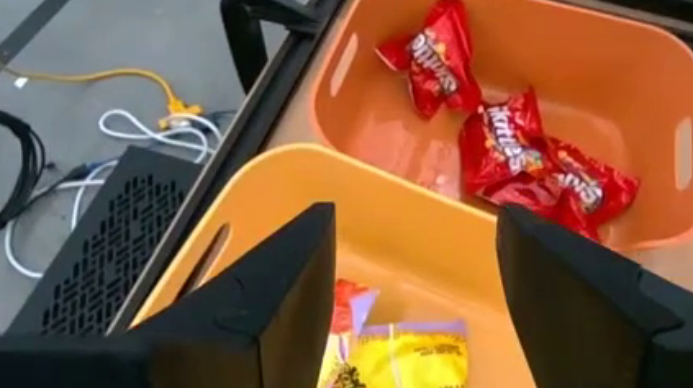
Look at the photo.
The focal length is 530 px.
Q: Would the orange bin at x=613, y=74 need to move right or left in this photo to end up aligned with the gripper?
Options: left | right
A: left
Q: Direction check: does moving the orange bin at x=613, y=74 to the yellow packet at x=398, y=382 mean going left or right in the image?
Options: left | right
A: left
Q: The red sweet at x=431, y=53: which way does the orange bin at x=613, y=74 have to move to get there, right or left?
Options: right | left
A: left
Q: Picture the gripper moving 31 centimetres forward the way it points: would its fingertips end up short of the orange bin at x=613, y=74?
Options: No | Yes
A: No
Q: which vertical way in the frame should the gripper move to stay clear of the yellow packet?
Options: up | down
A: up
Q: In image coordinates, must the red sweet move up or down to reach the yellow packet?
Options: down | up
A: down
